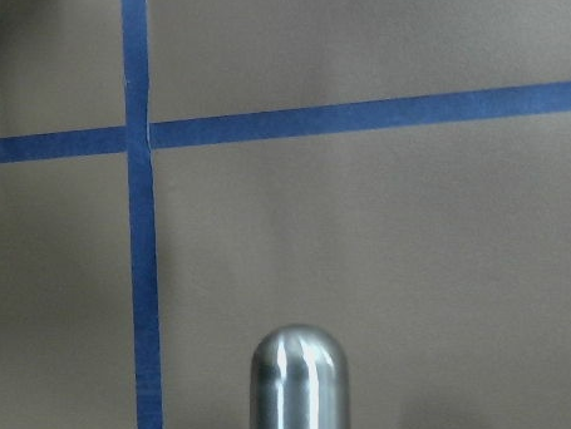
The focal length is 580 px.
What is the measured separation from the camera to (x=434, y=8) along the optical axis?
20.1 cm

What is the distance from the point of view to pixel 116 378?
20.6 cm

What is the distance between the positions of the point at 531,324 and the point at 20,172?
0.188 metres

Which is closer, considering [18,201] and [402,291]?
[402,291]

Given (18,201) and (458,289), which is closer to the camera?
(458,289)

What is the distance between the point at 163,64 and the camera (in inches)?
8.39

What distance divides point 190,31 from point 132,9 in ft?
0.081

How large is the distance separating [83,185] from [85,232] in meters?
0.018

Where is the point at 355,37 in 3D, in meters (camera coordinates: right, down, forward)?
(0.024, -0.061, 0.204)

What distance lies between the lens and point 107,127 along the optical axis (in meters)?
0.214

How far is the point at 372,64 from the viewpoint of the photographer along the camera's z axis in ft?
0.663

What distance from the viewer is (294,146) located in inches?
8.02

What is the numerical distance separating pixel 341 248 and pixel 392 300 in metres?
0.024

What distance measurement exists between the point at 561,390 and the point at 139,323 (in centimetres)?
14.2

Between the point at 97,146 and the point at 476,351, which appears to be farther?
the point at 97,146

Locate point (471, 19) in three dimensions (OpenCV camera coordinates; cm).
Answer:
(6.1, -6.5, 19.9)

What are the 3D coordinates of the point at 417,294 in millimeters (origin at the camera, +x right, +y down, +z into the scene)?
(43, 26, 194)

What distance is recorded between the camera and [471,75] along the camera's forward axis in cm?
19.7

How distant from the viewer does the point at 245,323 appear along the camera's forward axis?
201 millimetres

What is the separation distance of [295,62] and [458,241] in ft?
0.271

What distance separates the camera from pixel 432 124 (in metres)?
0.198
